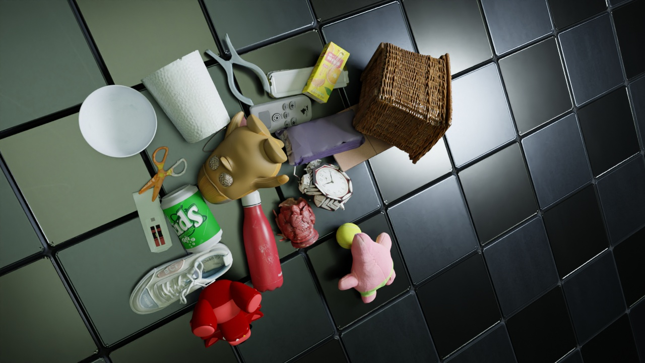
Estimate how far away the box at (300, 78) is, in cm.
112.7
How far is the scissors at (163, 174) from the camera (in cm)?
102.2
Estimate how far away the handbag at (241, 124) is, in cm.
106.7
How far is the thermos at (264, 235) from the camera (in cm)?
108.5
